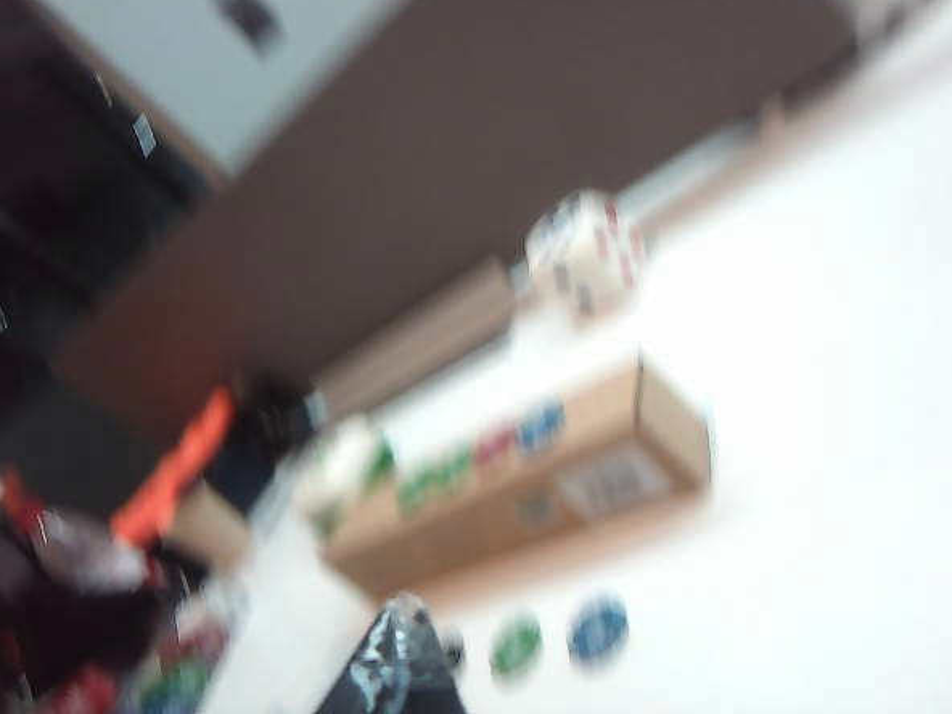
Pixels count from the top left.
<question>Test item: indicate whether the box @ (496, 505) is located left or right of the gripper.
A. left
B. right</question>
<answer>B</answer>
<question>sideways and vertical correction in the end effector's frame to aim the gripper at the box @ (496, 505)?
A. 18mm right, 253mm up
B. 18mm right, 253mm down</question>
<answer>B</answer>
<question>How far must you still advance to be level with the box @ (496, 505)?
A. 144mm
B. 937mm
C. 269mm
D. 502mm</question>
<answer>C</answer>
